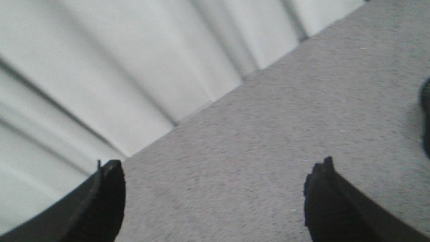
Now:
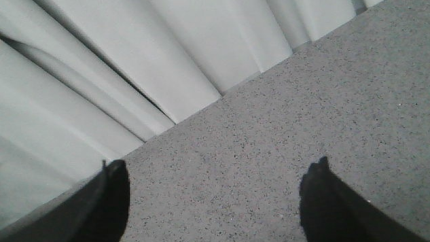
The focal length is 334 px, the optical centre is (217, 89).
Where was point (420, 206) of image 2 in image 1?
hidden
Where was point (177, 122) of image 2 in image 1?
[129, 156]
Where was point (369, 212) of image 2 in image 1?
on the gripper
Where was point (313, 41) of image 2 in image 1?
[260, 69]
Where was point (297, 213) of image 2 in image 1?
out of view
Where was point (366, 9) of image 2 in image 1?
[307, 38]
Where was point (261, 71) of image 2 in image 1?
[212, 100]
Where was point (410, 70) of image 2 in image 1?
[350, 96]
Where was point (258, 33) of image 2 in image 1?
[207, 64]
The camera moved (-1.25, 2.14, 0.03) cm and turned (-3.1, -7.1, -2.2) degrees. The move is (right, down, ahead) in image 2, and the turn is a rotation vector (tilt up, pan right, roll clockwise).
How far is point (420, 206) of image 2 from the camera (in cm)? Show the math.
Same point in image 1: hidden, so can't triangulate
Depth ≈ 39.1 cm
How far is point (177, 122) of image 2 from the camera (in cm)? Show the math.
Same point in image 1: (129, 156)
Lens distortion: small
Corrected for the turn = (129, 156) rotated by (3.1, 7.1, 2.2) degrees = (171, 133)
Parallax in y = 133 - 122 = 11 px
Pixels from centre = 133 - 89 = 44 px
Depth = (focal length × move down - pixels from centre × move ahead) / parallax = (334 × 2.14 - 44 × 0.03) / 11 = (714.76 - 1.32) / 11 = 713.44 / 11 = 64.9 cm
